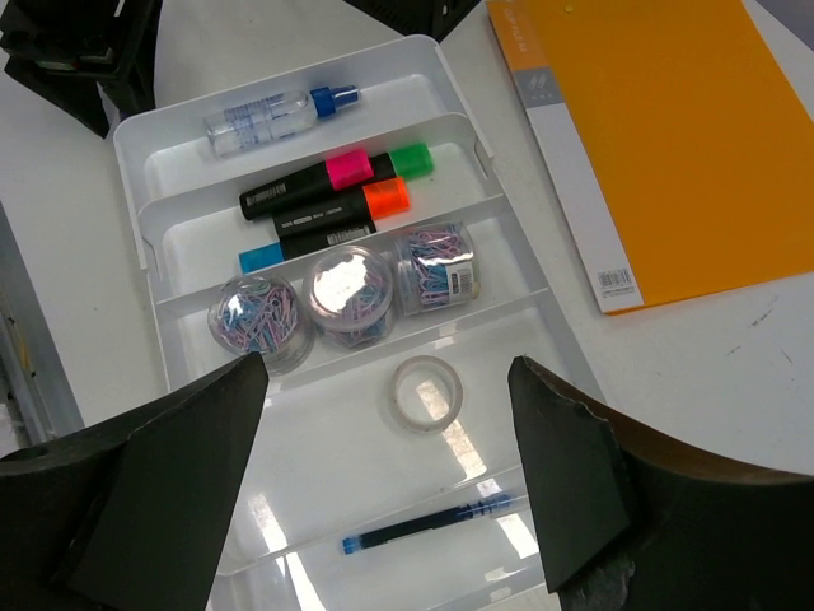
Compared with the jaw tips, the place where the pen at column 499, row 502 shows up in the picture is lower.
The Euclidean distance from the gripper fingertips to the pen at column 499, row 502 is 219 millimetres.
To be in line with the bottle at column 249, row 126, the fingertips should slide 124 millimetres to the left.
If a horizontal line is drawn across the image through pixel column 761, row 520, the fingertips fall above it.
